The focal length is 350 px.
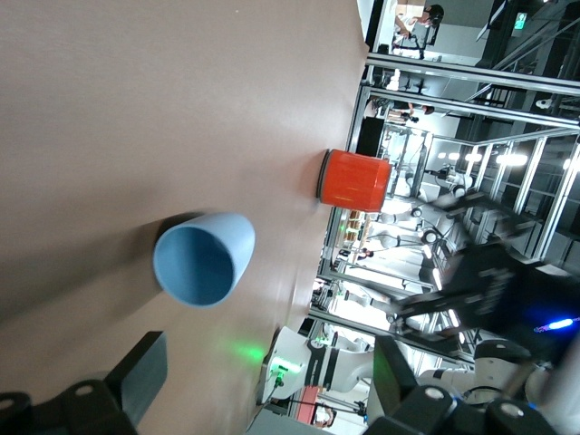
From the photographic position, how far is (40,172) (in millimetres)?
192

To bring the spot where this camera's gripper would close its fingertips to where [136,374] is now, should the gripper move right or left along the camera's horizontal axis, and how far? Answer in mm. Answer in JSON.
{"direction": "left", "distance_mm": 45}

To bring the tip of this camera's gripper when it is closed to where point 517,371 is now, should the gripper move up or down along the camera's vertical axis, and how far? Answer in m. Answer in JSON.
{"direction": "down", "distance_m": 0.084}

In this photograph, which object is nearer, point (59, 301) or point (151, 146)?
point (59, 301)

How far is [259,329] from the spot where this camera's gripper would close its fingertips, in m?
0.663

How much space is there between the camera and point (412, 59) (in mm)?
1418

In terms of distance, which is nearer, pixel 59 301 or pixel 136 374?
pixel 136 374

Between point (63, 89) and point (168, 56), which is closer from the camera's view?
point (63, 89)

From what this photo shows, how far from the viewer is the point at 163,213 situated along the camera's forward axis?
0.319 m

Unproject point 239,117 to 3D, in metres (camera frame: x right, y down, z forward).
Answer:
(-0.065, -0.127, 0.429)

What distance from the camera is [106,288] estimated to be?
0.266m

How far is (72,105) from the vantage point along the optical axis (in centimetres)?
20.1

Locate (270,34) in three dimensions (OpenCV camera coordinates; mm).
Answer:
(-29, -245, 459)

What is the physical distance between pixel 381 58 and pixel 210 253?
4.480 feet

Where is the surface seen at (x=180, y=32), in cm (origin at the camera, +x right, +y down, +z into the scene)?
(-9.0, -15.2, 28.0)

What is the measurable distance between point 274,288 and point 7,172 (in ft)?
2.314

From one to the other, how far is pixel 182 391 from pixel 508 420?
44.6 cm

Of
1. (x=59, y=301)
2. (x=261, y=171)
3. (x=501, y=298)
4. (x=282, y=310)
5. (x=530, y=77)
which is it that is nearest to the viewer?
(x=59, y=301)

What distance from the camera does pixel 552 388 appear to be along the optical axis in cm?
31.3

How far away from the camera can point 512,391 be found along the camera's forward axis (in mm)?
333

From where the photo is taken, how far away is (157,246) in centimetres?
31.4

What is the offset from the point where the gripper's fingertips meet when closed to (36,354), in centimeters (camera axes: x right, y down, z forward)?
(-15.0, 2.1, 5.3)

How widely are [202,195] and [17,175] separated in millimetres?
208

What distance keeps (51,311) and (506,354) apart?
400 millimetres

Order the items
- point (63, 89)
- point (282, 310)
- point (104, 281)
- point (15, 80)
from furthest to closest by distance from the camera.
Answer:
point (282, 310) → point (104, 281) → point (63, 89) → point (15, 80)

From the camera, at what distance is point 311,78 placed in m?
0.718

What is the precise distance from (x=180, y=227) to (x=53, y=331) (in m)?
0.137
